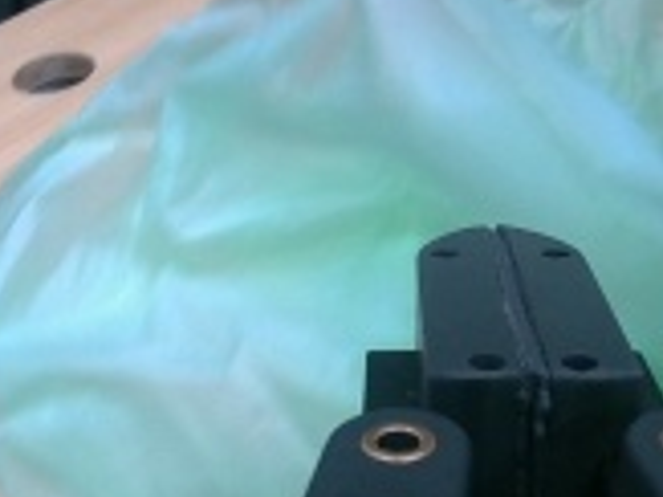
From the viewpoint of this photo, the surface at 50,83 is 0.556 meters away.
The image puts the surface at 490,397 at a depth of 0.083 meters.
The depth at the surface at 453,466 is 0.070 meters.
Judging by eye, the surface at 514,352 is 0.087 meters from the camera.
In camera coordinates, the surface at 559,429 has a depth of 0.083 meters.
